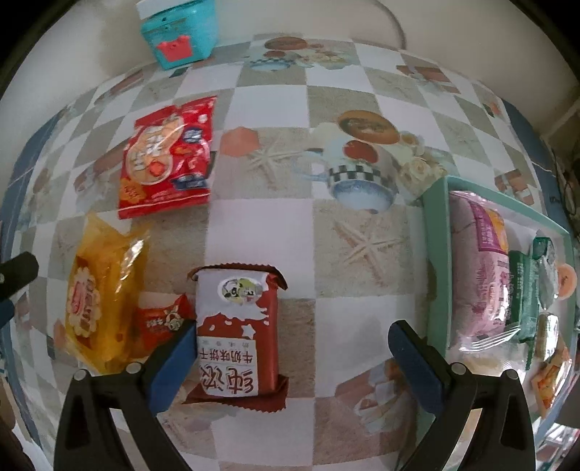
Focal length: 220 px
Relative to the camera, the green tray at pixel (436, 261) sits at a depth of 117 mm.
Checking the brown-and-white biscuit packet at pixel (237, 333) against the table at pixel (362, 289), the one with less depth is the brown-and-white biscuit packet.
From the viewpoint of this photo, the pink bag at pixel (478, 268) is 96 mm away.
The z-distance from the camera to the red snack bag at pixel (168, 159) is 110 mm.
Of the two, the small red packet at pixel (160, 320) and the spot at (297, 140), the farther is the spot at (297, 140).
